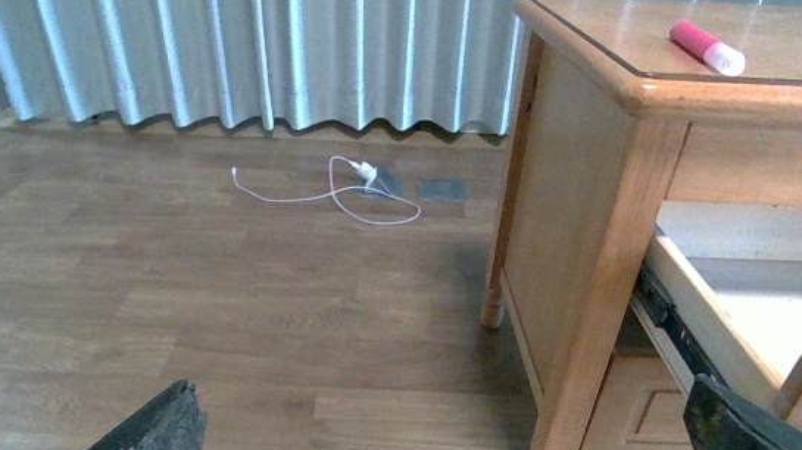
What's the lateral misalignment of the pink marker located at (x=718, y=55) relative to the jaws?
Right 22.3 centimetres.
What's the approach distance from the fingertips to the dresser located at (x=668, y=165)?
33.2 centimetres.
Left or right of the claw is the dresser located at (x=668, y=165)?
Right.
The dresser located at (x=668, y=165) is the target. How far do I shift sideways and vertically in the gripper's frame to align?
Right 20.1 centimetres / down 6.8 centimetres.
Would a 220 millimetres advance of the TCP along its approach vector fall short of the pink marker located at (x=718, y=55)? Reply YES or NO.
YES.
